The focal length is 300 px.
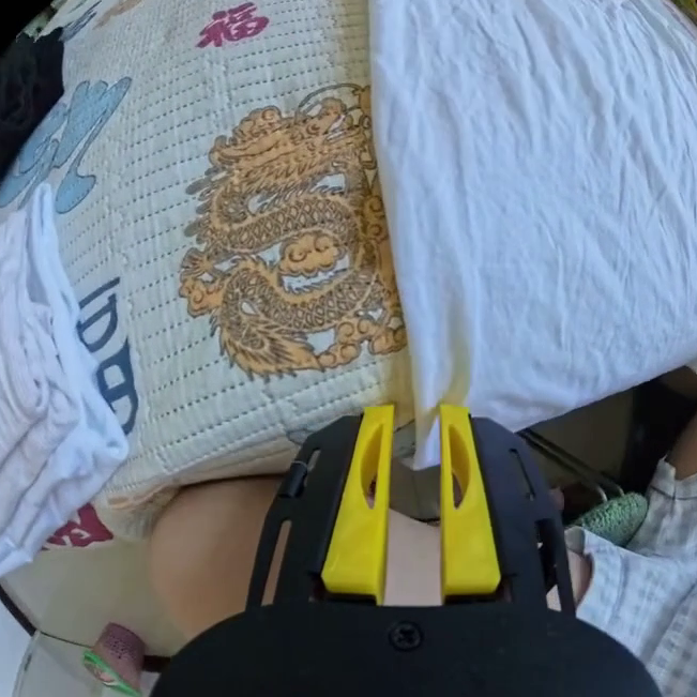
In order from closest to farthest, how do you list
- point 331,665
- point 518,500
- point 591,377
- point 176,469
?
point 331,665
point 518,500
point 176,469
point 591,377

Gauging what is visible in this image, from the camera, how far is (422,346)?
14.5cm

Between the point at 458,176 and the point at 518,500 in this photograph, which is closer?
the point at 518,500

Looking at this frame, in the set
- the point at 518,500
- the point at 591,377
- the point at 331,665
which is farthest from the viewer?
the point at 591,377

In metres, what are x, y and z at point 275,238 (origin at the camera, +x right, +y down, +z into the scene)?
(-0.037, -0.054, 0.145)

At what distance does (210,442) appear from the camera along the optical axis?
0.14 meters

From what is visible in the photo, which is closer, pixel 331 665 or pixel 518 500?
pixel 331 665

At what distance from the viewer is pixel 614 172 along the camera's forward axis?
0.15 m

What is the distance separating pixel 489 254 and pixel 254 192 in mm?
128

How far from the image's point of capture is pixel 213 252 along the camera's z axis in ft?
0.48

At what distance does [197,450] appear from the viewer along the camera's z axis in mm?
136

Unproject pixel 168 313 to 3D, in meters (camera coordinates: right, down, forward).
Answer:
(-0.091, -0.020, 0.142)

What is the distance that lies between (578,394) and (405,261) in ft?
0.48

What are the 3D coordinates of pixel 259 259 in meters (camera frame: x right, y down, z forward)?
(-0.044, -0.043, 0.144)

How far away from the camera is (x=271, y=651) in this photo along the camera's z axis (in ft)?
0.12

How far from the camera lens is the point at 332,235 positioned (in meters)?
0.15

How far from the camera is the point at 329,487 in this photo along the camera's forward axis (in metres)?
0.08

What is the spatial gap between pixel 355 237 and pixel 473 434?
10.7 centimetres

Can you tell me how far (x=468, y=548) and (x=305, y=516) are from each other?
43 millimetres

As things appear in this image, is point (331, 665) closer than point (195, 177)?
Yes

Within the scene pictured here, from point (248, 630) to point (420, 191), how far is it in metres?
0.18

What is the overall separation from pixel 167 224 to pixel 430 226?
0.14 m

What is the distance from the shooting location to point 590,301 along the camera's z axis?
15.4 cm
